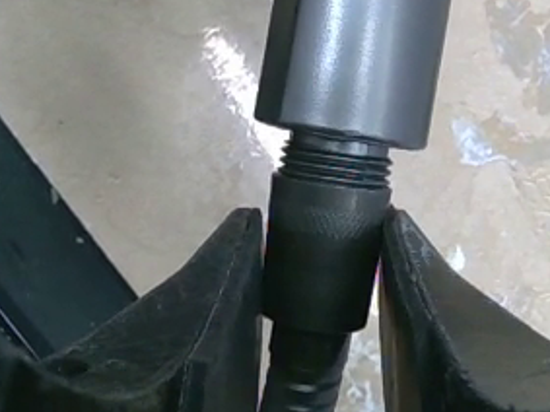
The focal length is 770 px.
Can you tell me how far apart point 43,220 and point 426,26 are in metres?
0.178

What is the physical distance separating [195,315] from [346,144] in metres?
0.054

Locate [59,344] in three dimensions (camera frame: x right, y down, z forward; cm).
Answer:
(-7.5, 4.8, 27.8)

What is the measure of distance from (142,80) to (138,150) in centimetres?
2.5

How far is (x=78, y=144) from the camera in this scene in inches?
10.68

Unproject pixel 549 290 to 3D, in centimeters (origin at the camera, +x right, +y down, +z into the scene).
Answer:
(11.8, 3.6, 32.5)

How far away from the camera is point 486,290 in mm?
318

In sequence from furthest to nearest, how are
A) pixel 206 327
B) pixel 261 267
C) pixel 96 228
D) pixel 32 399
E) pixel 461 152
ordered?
pixel 461 152 → pixel 96 228 → pixel 261 267 → pixel 206 327 → pixel 32 399

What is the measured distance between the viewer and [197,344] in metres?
0.085

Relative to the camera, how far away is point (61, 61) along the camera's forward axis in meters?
0.267

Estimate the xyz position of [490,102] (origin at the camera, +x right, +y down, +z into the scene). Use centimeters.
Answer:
(8.9, -4.3, 31.0)

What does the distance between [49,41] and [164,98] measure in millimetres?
43

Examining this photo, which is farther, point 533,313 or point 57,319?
point 533,313

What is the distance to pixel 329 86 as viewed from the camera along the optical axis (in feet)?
0.436

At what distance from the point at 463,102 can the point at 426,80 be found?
17.6 centimetres

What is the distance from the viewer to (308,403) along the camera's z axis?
14.4cm

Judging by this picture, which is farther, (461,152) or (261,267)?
(461,152)

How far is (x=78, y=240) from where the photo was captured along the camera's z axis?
0.277 metres

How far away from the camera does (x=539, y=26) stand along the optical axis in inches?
12.27

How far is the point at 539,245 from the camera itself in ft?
1.057

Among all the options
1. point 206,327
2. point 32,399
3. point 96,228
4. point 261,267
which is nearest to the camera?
point 32,399

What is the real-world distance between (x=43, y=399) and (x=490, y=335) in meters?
0.056
